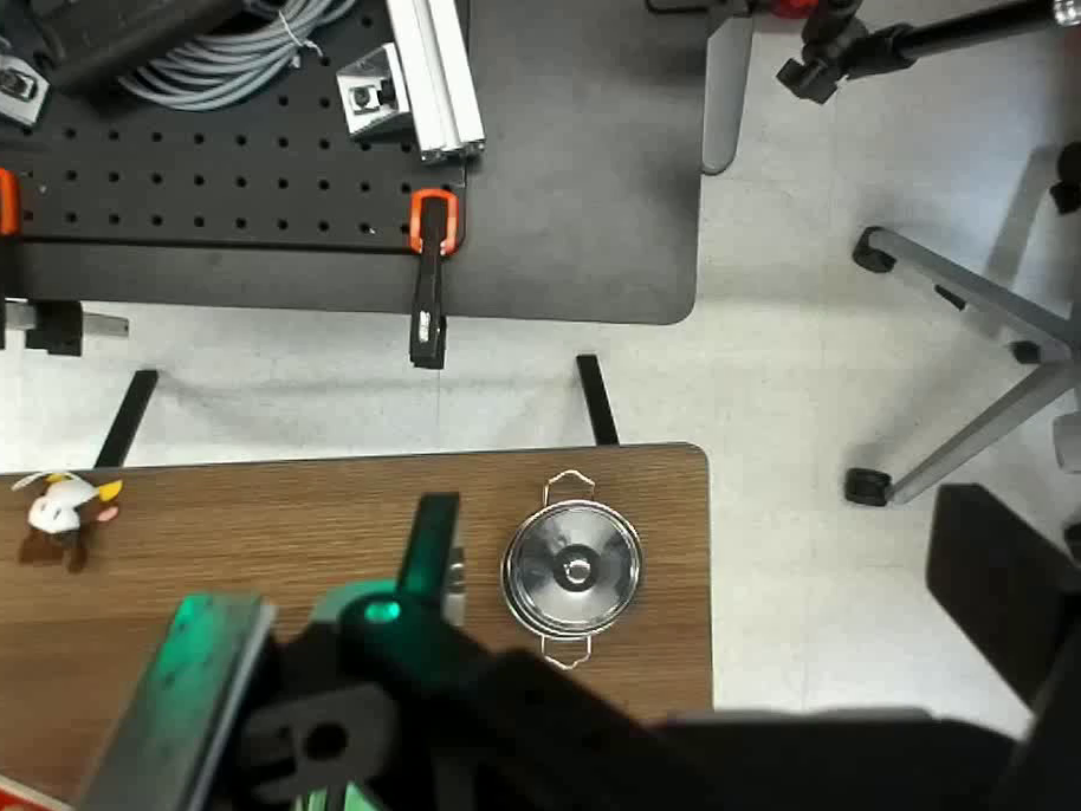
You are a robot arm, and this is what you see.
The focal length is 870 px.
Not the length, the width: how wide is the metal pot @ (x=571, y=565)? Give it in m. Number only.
0.094
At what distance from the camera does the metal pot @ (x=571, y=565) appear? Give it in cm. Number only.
60.6
